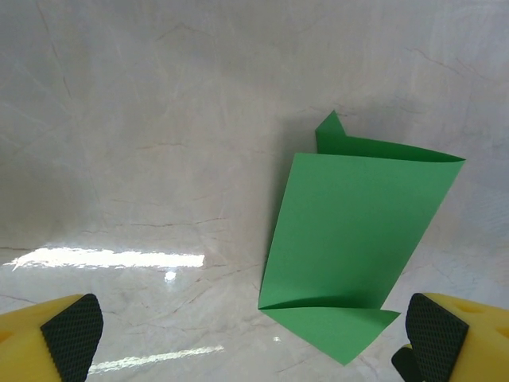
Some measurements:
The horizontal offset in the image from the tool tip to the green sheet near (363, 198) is 0.058 m right.
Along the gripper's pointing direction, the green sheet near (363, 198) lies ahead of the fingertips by 0.074 m.
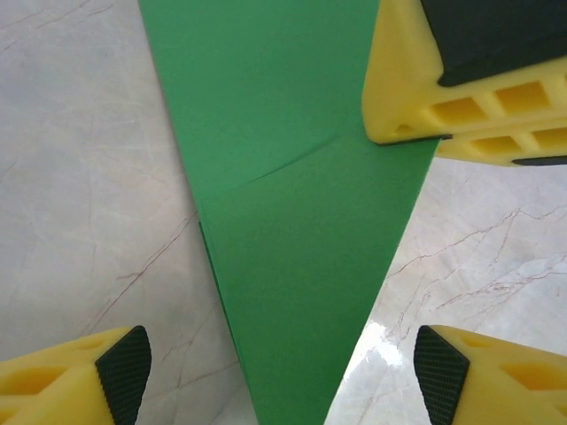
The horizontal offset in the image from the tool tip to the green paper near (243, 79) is 0.015 m left.
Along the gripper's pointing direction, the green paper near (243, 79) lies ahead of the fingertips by 0.080 m.
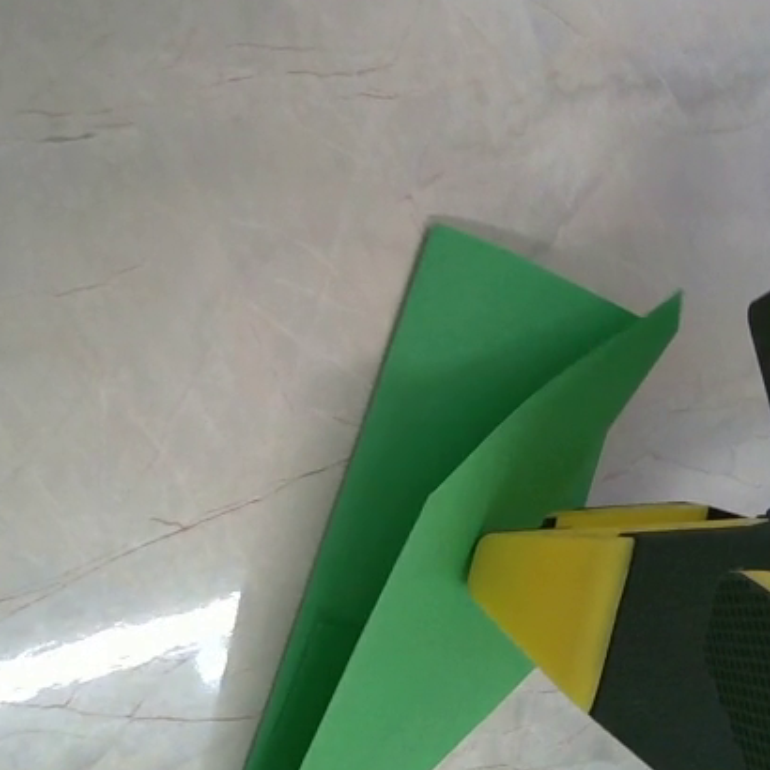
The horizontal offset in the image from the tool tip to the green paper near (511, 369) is 0.047 m right.
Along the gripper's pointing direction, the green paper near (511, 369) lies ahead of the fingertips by 0.108 m.
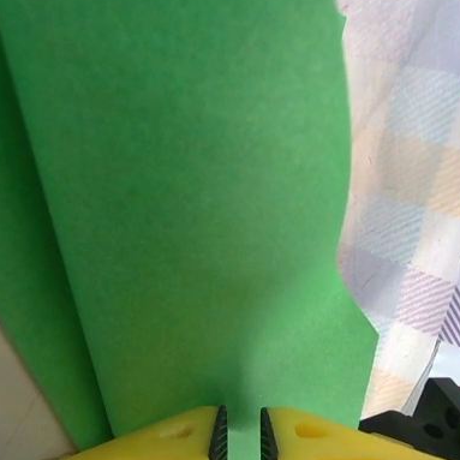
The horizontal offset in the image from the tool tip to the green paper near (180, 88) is 0.009 m left.
